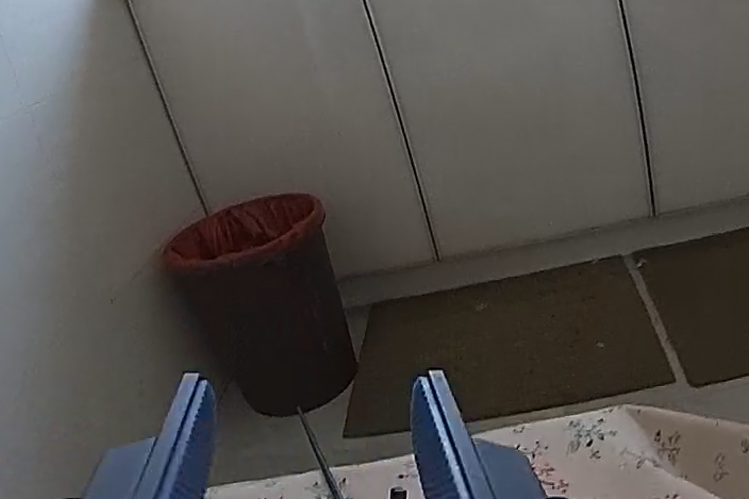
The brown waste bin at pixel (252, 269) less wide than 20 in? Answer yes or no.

yes

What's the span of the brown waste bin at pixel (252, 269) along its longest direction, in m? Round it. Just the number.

0.37

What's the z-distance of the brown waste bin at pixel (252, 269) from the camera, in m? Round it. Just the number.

0.92

